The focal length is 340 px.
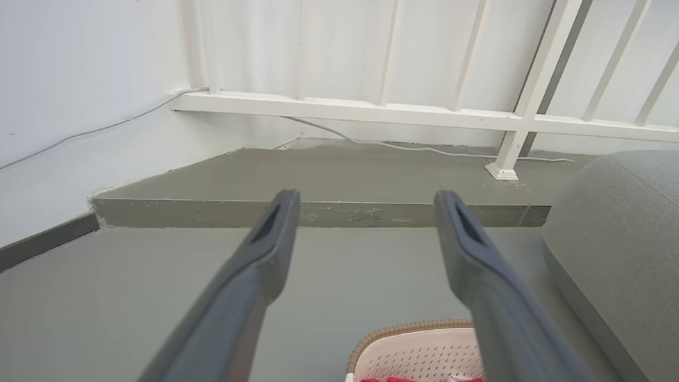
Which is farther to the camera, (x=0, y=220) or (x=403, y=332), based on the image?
(x=0, y=220)

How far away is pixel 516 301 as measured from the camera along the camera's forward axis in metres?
0.068

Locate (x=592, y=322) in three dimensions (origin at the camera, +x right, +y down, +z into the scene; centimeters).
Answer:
(44.2, 23.1, 56.8)

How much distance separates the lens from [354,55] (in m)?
0.967

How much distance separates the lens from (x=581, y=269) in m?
0.581

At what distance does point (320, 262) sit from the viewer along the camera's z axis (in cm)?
72.4

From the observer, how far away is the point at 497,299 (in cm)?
7.0

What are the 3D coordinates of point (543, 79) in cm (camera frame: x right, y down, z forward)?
(50.4, -27.6, 80.3)

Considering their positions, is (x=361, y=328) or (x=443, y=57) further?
(x=443, y=57)

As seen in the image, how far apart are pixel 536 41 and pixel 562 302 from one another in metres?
0.762

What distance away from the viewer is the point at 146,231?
754 mm

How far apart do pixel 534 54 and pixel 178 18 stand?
983mm

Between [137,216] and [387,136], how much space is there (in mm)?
717

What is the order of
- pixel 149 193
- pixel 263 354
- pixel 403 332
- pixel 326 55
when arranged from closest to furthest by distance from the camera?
pixel 403 332 < pixel 263 354 < pixel 149 193 < pixel 326 55

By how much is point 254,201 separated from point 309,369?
1.200 ft

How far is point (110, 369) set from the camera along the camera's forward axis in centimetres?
51.6

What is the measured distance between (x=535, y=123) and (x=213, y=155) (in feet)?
2.789

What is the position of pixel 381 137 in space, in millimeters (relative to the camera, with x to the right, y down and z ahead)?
(133, -171, 1081)

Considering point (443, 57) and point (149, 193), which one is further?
point (443, 57)

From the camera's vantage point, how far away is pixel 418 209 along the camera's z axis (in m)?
0.816

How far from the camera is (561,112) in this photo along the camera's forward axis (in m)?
1.060

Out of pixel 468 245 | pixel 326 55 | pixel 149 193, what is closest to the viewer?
pixel 468 245
